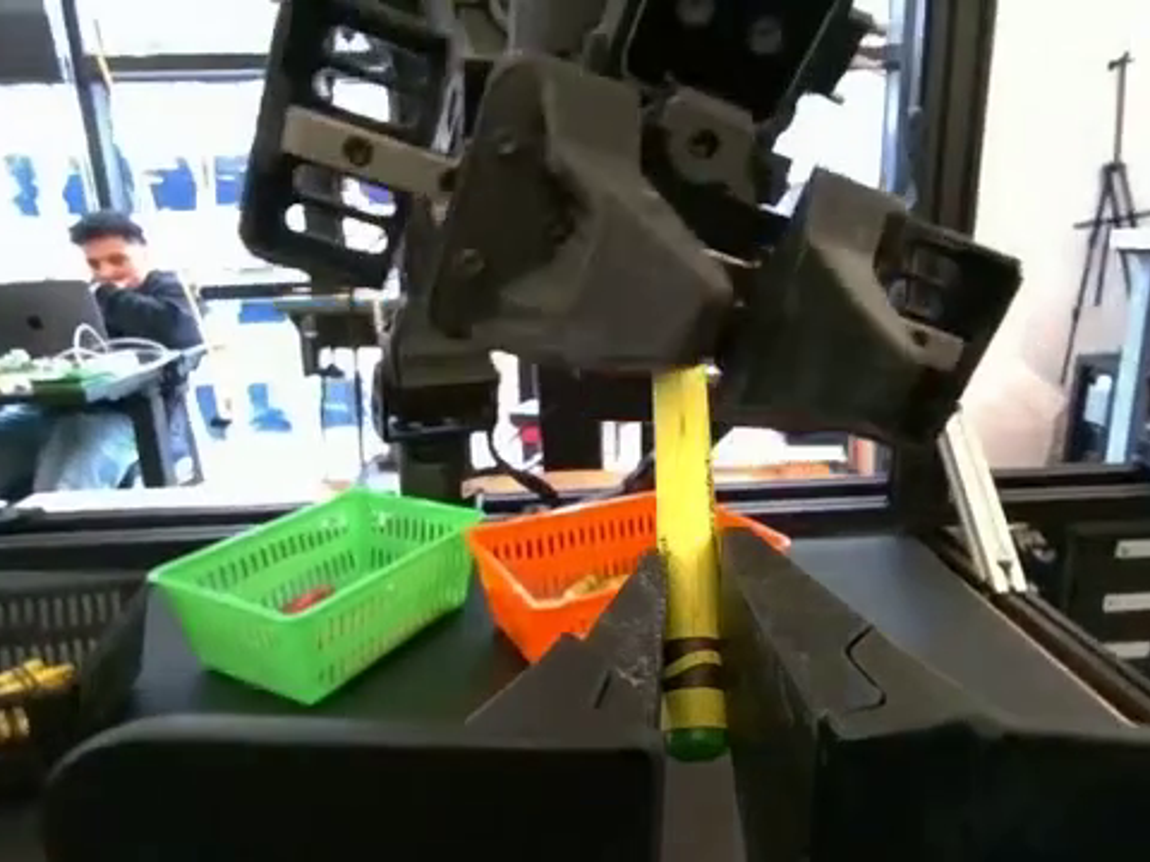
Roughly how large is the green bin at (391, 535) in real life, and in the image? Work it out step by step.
Real size ≈ 15.0 cm
Opposite edges: (195, 651), (465, 543)
Size in the image = √((465 − 195)² + (651 − 543)²) = 291 px
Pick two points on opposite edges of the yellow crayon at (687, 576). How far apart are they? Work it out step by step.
Real size ≈ 5.6 cm
Opposite edges: (678, 373), (696, 760)
Size in the image = √((696 − 678)² + (760 − 373)²) = 387 px
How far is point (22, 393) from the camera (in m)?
1.62
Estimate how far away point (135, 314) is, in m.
2.09
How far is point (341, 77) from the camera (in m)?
0.16
